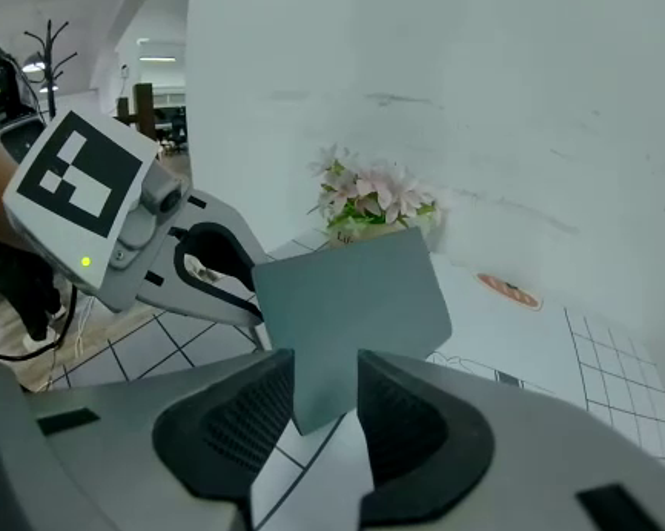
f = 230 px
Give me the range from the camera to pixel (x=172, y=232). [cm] 15 cm
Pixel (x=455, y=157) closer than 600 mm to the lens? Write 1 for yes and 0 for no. 1
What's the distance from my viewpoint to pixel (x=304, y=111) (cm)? 52 cm
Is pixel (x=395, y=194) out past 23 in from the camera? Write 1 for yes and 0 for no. 0
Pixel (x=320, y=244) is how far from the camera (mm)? 461 mm
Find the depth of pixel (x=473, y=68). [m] 0.29 m
